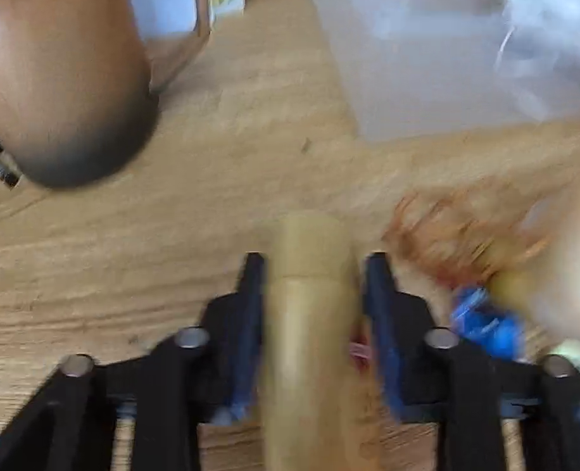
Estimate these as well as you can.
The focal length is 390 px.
In this picture, how far from the camera is the spot at (60, 48)?
Options: 10.7cm | 16.7cm | 4.3cm | 6.8cm
Answer: 10.7cm
What is the distance between the spot at (577, 83) and the spot at (399, 80), measured point to point?
Options: 6.7cm | 10.7cm | 2.6cm | 4.2cm
Answer: 10.7cm
Estimate the distance from the camera to the spot at (428, 401).
Options: 6.9cm | 24.2cm | 13.0cm
Answer: 6.9cm
distance from camera to the spot at (577, 83)?
Options: 10.0cm | 14.8cm
Answer: 14.8cm
Can you estimate how far the spot at (348, 314) is from the spot at (55, 341)?
Options: 11.9cm | 24.8cm
Answer: 11.9cm
Work out whether the spot at (348, 314) or the spot at (55, 341) is the more distant one.
Options: the spot at (55, 341) | the spot at (348, 314)
Answer: the spot at (55, 341)
What's the depth of the spot at (73, 317) in this frame?
Options: 8.2cm | 41.6cm | 14.1cm | 24.2cm
Answer: 14.1cm
Say the depth of the spot at (399, 80).
Options: 6.5cm | 28.8cm | 13.7cm | 60.7cm
Answer: 13.7cm
